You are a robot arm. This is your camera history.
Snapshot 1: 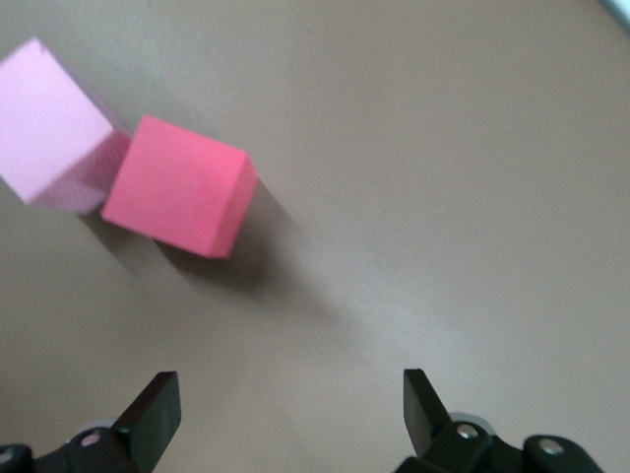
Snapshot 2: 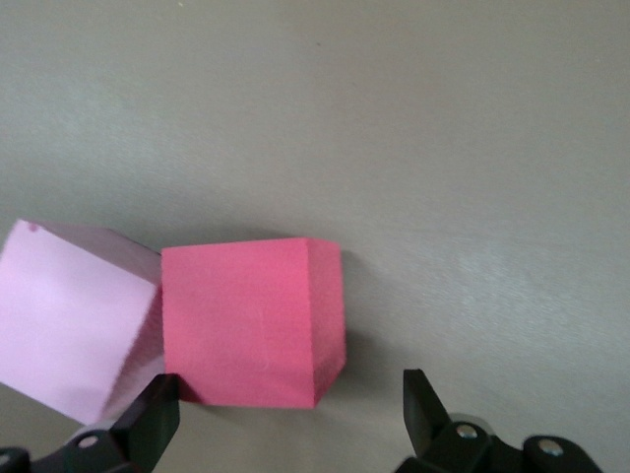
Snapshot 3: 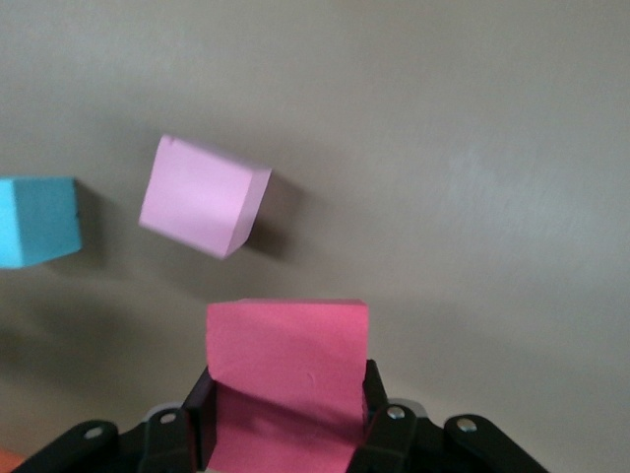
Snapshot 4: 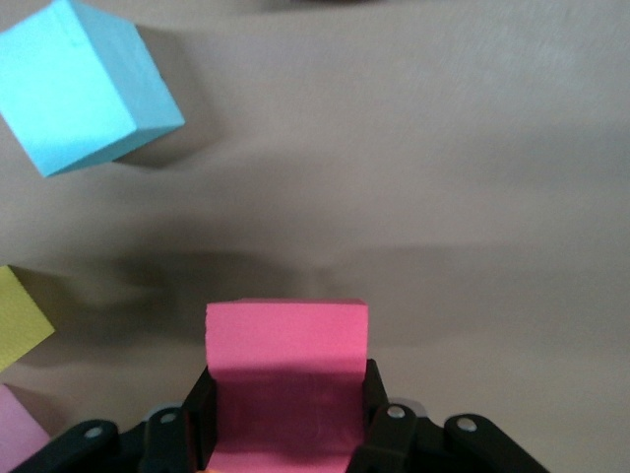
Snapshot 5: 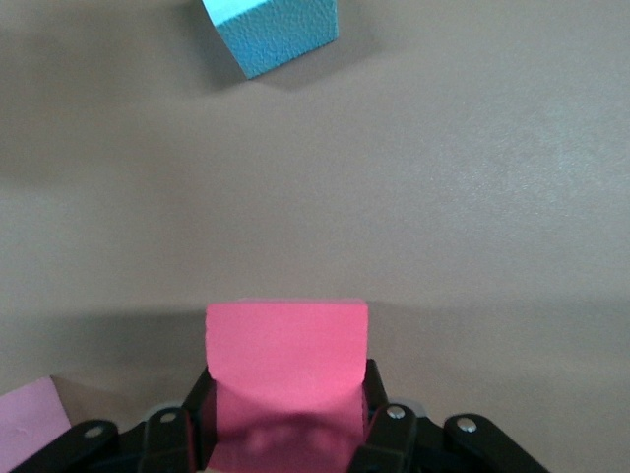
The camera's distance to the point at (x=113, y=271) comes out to 9 inches.
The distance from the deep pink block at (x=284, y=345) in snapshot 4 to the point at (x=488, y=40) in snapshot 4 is 8 inches.
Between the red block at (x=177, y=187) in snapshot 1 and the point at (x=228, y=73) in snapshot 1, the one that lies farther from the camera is the point at (x=228, y=73) in snapshot 1.
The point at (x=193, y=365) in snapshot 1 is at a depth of 10 inches.
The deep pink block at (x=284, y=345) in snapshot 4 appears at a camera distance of 5 inches.
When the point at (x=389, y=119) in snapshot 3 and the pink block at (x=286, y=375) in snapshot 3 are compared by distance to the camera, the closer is the pink block at (x=286, y=375) in snapshot 3.
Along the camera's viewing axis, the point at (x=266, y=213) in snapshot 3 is 12 inches out.
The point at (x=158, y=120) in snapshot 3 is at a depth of 12 inches.
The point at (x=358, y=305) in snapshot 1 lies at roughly 10 inches from the camera.
